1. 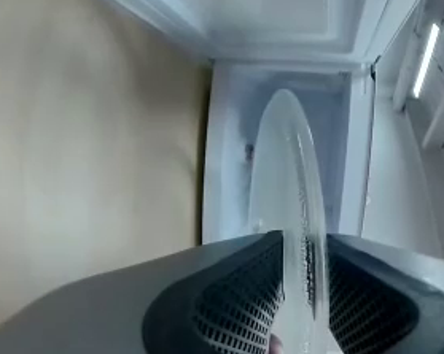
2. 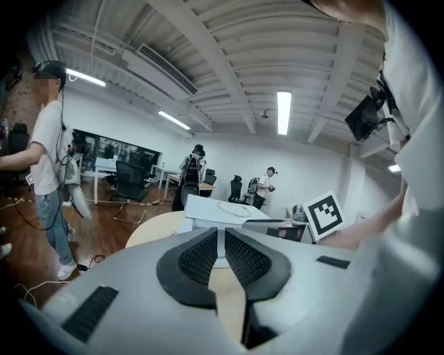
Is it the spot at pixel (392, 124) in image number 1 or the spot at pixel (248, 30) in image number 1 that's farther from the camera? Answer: The spot at pixel (392, 124) in image number 1.
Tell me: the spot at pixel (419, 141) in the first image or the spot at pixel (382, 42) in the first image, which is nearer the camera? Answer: The spot at pixel (382, 42) in the first image.
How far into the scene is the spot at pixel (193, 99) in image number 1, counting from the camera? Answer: 35.1cm.
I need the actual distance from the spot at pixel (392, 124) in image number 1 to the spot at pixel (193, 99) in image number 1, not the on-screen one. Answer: 419.3cm.
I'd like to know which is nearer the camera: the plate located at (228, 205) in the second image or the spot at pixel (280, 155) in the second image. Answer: The plate located at (228, 205) in the second image.
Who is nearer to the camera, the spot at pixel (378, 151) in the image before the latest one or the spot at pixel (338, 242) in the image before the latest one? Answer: The spot at pixel (338, 242) in the image before the latest one.
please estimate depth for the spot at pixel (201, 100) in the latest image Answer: 251.6cm.
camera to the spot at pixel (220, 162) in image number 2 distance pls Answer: 354.4cm.
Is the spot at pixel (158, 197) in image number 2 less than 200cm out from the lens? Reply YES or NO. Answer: NO.
